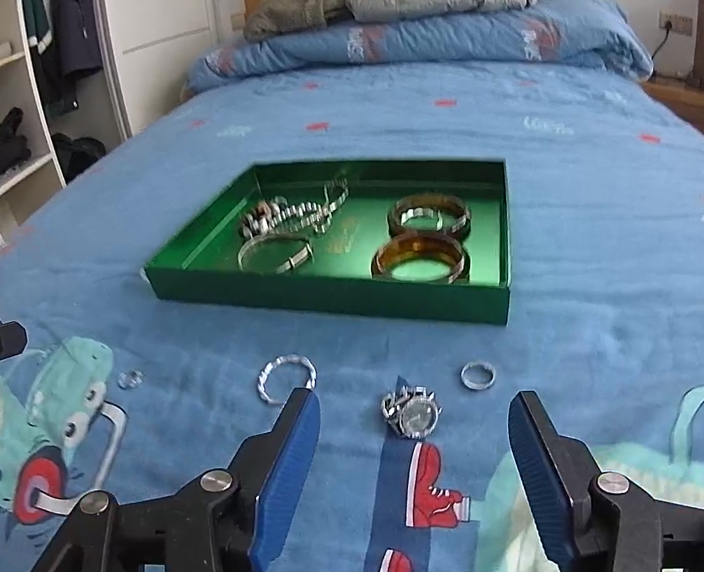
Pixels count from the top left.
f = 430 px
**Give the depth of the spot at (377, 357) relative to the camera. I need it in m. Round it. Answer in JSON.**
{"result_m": 0.27}

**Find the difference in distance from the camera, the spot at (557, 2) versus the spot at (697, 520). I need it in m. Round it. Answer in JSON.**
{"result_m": 1.04}

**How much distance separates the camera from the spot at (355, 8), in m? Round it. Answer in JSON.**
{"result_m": 1.16}

